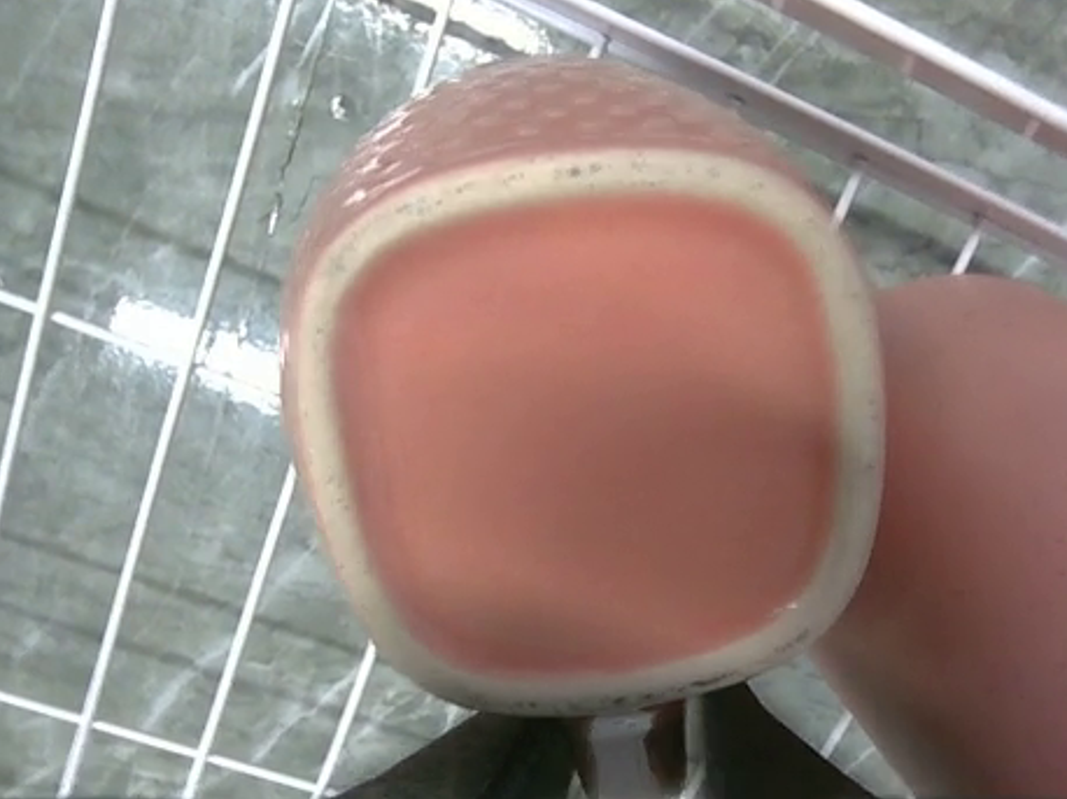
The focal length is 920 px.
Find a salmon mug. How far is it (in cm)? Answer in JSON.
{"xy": [585, 429], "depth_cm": 8.2}
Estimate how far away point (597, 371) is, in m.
0.08
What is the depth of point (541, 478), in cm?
8.4
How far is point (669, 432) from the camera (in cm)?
8.4
